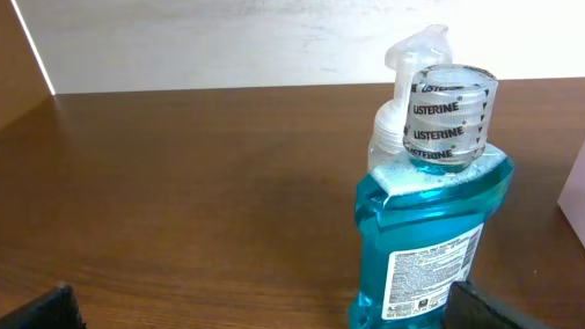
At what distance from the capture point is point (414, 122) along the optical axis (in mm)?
161

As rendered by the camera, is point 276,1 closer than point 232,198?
No

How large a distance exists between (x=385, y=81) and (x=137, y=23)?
39.7 centimetres

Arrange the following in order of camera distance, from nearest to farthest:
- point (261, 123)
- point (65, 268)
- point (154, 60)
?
point (65, 268) < point (261, 123) < point (154, 60)

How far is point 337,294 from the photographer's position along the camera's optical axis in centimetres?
27.2

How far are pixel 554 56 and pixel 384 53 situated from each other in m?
0.226

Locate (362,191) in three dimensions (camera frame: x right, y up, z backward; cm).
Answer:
(3.2, -1.3, -17.7)

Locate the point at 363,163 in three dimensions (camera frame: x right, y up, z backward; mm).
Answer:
(75, 0, -410)

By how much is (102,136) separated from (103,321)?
0.323m

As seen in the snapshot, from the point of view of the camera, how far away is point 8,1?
1.864 ft

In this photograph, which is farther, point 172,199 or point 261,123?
point 261,123

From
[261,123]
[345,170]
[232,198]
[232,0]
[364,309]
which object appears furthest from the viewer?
[232,0]

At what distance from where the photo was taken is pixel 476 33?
1.752 ft

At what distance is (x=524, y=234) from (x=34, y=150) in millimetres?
577

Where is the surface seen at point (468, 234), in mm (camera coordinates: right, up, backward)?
(84, -34, -184)

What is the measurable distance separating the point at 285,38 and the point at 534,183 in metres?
0.373

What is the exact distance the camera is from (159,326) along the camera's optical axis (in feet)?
0.845

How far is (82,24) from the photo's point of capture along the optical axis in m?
0.589

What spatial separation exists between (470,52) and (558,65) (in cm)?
11.9

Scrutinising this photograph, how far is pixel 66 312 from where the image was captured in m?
0.085

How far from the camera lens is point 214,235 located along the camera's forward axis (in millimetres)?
331

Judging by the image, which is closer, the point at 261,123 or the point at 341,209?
the point at 341,209

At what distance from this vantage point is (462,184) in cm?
16.6
